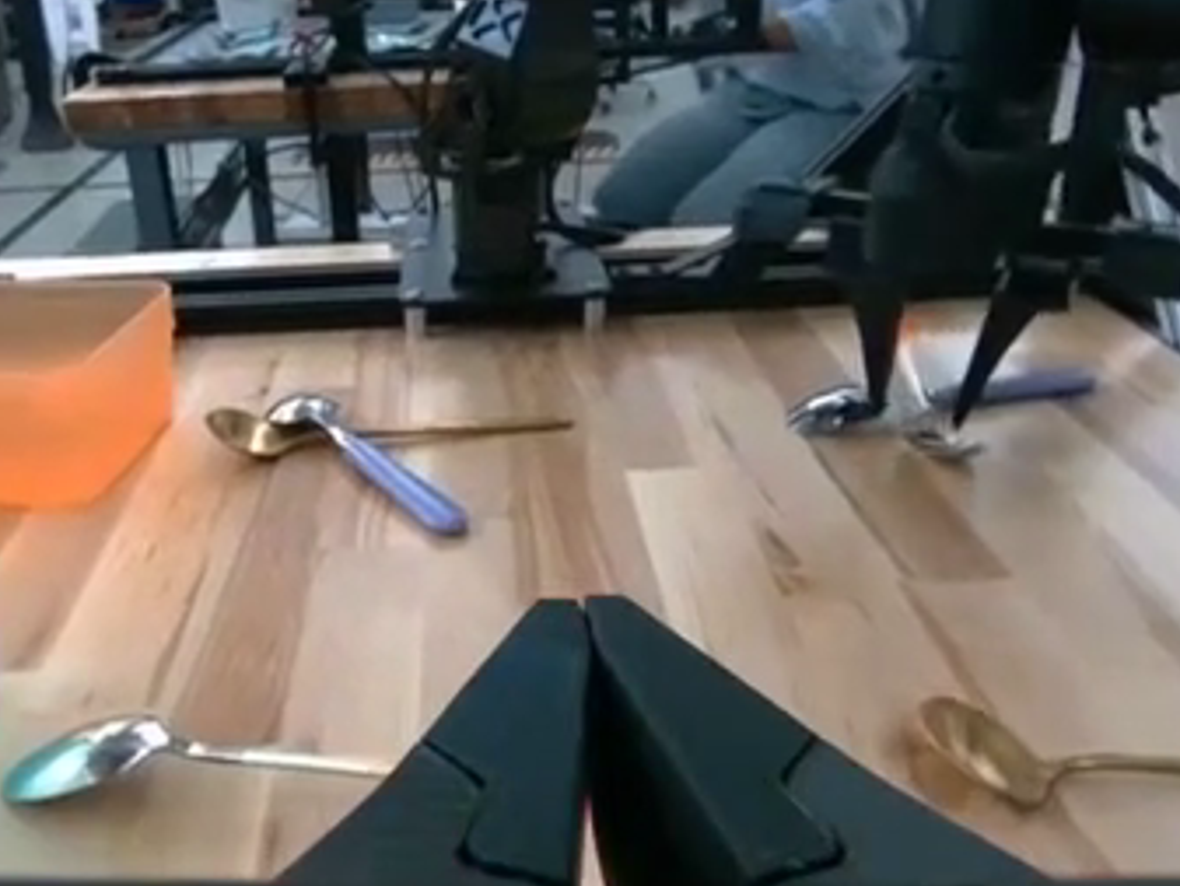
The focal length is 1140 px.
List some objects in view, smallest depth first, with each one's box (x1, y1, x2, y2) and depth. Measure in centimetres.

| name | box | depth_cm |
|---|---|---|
| silver spoon | [0, 714, 392, 805] | 34.2 |
| silver spoon | [266, 392, 469, 536] | 47.9 |
| gold spoon | [203, 406, 574, 459] | 54.9 |

